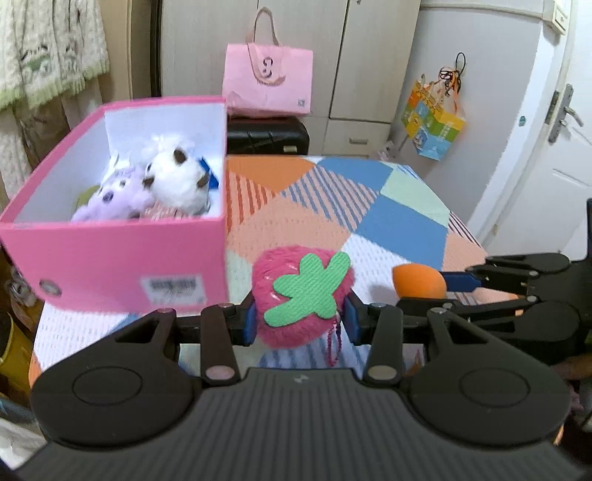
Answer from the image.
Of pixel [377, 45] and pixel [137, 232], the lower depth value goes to pixel [137, 232].
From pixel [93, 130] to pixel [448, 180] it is 1065 mm.
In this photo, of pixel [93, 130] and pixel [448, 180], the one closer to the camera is pixel [93, 130].
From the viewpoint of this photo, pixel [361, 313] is 113 mm away.
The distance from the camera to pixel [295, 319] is 120 mm.
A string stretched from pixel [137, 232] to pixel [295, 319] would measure 113 mm.
